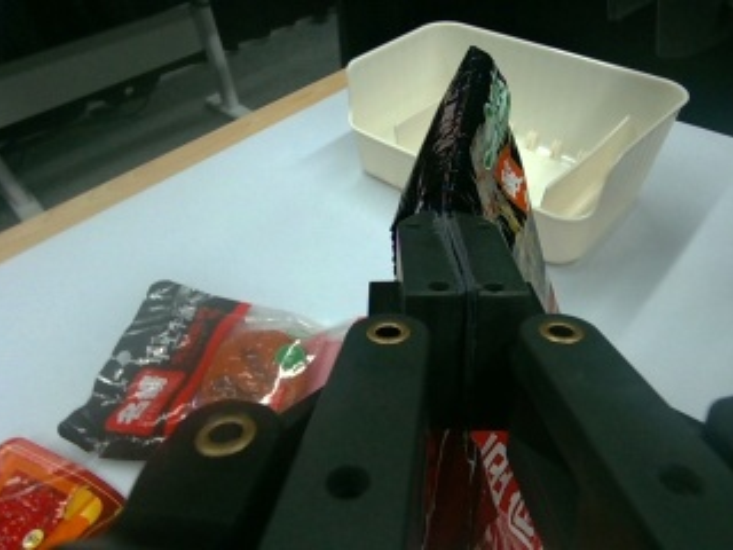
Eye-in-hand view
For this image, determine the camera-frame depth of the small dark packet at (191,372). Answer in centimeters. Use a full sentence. The small dark packet at (191,372) has a depth from the camera of 30.3 cm.
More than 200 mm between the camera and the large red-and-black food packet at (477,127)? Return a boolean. false
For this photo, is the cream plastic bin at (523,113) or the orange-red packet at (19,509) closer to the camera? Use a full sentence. Looking at the cream plastic bin at (523,113) and the orange-red packet at (19,509), the camera sits closer to the orange-red packet.
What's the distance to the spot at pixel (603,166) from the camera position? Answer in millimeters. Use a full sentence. The z-distance from the camera to the spot at pixel (603,166) is 356 mm.
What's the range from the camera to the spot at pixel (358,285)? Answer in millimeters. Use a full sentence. The spot at pixel (358,285) has a depth from the camera of 359 mm.
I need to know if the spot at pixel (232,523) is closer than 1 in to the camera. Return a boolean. false
